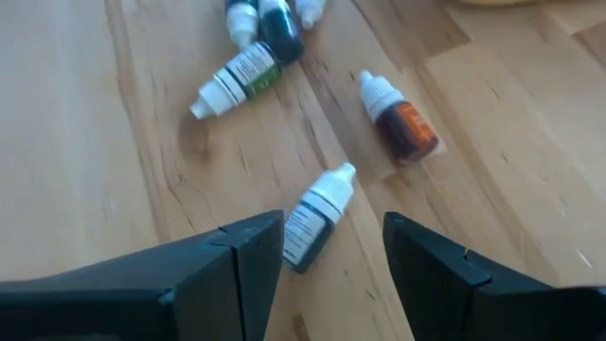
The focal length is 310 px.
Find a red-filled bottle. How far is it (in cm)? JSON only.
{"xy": [411, 138], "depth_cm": 12.7}
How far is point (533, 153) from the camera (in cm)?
13.6
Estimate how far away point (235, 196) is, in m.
0.144
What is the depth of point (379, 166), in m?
0.142
